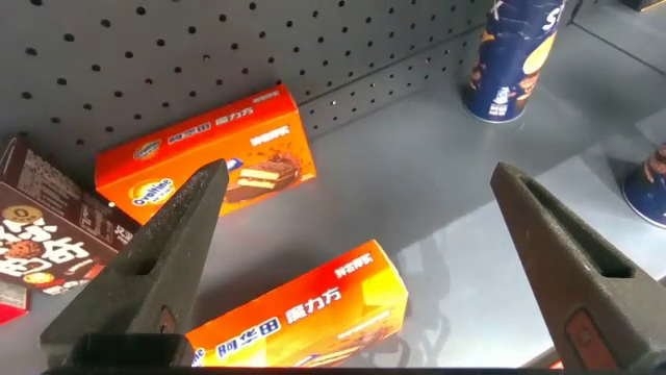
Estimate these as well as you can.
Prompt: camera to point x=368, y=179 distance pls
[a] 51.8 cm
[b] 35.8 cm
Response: [b]

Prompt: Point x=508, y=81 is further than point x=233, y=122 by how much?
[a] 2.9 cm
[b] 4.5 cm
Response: [b]

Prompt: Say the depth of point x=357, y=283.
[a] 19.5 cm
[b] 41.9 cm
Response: [a]

